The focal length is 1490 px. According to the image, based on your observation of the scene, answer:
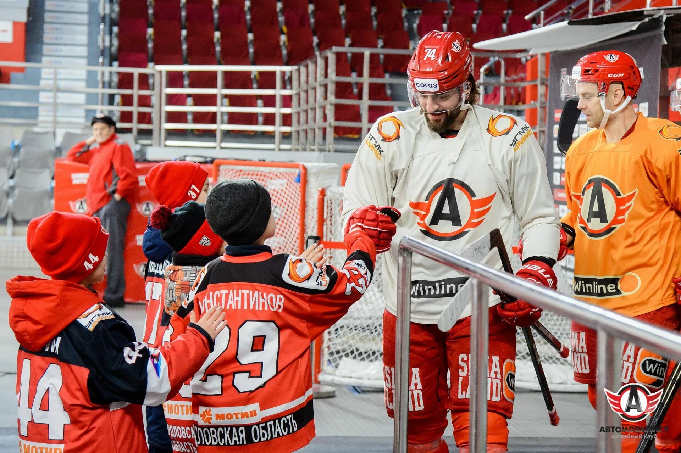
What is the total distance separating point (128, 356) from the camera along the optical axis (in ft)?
12.3

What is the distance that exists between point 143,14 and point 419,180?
69.5 feet

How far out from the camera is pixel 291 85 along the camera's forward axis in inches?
965

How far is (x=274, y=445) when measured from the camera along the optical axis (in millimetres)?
3992

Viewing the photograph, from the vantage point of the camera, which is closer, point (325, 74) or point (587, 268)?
point (587, 268)

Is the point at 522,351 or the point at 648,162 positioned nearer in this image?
the point at 648,162

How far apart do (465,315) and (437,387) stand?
408 millimetres

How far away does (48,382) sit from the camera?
149 inches

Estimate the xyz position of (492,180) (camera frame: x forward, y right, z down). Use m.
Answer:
(4.79, 0.49, -0.15)

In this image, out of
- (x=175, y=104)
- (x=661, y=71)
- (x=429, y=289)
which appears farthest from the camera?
(x=175, y=104)

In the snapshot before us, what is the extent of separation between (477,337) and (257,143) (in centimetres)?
1972

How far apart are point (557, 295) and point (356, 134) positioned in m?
19.8

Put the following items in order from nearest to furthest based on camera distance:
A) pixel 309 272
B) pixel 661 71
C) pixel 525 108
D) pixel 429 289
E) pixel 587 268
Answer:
pixel 309 272, pixel 429 289, pixel 587 268, pixel 661 71, pixel 525 108

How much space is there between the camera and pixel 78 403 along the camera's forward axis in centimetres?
378

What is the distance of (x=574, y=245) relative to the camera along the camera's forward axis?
575 cm

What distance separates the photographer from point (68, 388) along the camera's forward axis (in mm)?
3771

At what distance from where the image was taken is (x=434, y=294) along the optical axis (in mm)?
4777

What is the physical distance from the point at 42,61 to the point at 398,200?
21335mm

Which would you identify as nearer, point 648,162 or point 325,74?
point 648,162

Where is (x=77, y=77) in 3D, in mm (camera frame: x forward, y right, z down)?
(25609, -4532, -2573)

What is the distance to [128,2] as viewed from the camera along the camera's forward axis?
83.6ft

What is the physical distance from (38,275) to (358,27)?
11.8 m

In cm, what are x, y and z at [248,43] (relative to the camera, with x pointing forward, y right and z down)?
(2517, -156, -309)
